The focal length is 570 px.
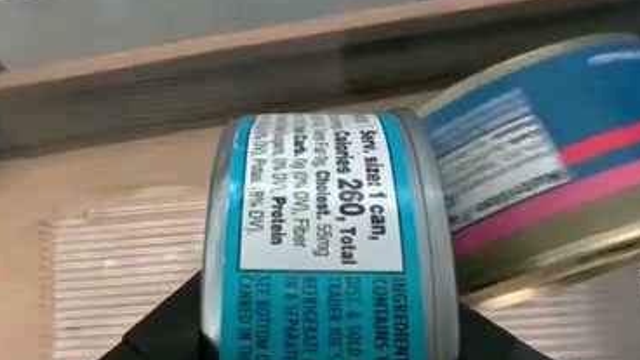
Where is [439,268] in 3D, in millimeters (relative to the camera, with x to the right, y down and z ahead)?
(16, 13, 82)

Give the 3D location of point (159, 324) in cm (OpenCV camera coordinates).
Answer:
(-2.3, 2.1, 7.8)

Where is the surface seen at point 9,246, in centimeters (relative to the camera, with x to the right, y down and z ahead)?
(-10.9, 2.3, 18.4)

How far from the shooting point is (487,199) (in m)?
0.114

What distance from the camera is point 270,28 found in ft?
0.623

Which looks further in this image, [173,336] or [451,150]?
[451,150]

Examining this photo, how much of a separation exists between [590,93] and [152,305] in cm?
13.9

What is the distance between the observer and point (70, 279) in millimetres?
182

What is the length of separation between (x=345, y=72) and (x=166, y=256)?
0.091m

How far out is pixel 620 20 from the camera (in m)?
0.214

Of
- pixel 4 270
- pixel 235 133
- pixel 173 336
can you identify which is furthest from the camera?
pixel 4 270

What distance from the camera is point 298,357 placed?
0.247 feet

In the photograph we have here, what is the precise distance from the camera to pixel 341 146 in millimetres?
94

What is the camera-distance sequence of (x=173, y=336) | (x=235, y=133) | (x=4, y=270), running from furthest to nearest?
(x=4, y=270) → (x=235, y=133) → (x=173, y=336)

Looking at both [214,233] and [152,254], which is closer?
[214,233]

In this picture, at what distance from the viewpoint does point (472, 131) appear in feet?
0.390

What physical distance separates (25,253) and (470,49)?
6.80 inches

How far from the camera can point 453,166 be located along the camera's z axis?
0.384 ft

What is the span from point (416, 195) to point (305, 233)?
0.018m

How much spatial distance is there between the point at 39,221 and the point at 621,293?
19.7cm

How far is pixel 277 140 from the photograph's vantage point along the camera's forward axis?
96mm

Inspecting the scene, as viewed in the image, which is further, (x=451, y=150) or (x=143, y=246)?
(x=143, y=246)

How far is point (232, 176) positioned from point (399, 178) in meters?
0.026
